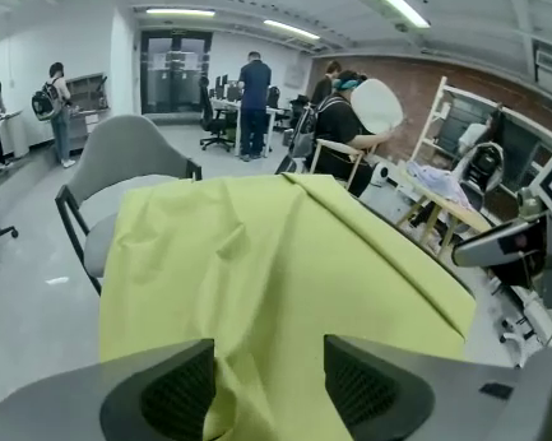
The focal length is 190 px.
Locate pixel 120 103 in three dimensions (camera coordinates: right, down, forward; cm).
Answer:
(-276.4, -222.9, 266.8)

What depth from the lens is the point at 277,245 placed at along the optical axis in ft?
1.083

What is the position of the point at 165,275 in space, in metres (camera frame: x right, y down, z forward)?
(-0.151, 0.072, 0.229)

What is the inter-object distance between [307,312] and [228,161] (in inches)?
108.03

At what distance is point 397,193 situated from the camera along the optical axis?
10.127 ft

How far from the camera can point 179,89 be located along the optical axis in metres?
4.581

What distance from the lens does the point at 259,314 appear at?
0.709 feet

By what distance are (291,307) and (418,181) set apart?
96.1cm

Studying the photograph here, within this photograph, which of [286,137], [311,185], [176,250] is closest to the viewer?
[176,250]

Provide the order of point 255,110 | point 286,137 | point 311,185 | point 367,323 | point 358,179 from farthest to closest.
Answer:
point 286,137 > point 255,110 > point 358,179 > point 311,185 > point 367,323

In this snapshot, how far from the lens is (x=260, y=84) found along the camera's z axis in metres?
2.226

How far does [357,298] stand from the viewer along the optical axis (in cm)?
26.6

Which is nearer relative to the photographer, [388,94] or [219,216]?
[219,216]

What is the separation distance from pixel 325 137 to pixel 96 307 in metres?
1.793

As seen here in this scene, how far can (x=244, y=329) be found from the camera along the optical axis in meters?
0.194

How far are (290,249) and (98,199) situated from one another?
80.11 inches

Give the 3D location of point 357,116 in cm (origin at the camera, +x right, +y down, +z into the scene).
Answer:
(58.4, -76.1, 127.3)

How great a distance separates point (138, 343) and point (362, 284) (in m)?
0.326

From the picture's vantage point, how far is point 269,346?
185mm

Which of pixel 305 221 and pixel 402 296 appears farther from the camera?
pixel 305 221

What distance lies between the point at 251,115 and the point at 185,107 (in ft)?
12.519

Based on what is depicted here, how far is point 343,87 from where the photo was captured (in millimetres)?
1308
